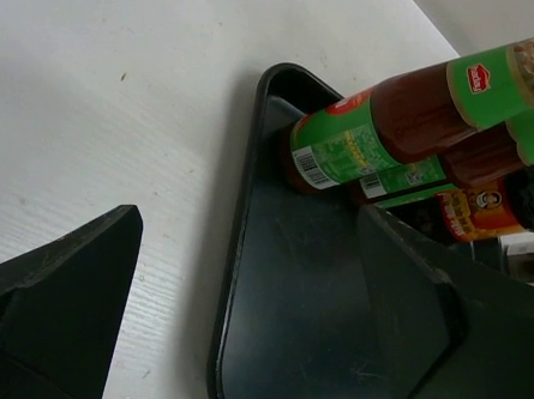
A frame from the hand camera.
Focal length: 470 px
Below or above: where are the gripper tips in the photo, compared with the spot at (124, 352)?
above
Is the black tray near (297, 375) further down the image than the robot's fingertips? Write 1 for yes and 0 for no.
1
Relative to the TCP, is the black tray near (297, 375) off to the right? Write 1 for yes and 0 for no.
1
